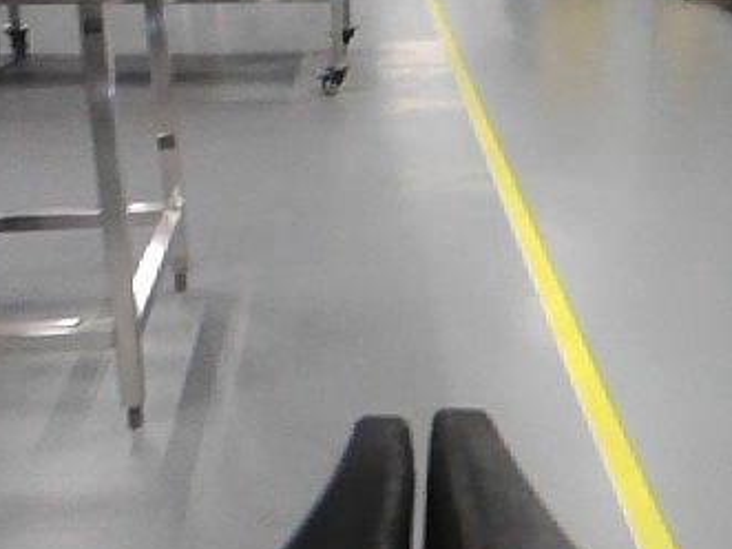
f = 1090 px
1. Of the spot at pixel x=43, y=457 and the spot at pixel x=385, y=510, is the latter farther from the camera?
No.
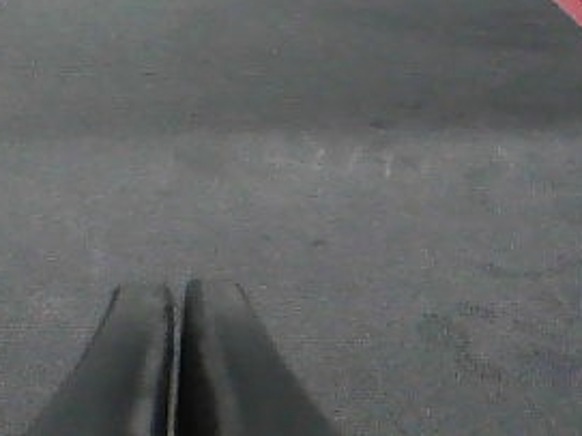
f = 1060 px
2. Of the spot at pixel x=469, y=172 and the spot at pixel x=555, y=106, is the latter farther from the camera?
Yes.
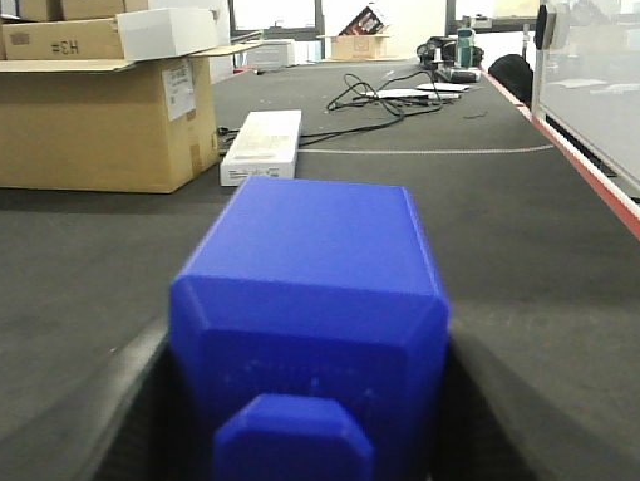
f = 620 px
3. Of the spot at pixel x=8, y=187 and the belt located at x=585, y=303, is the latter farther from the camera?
No.
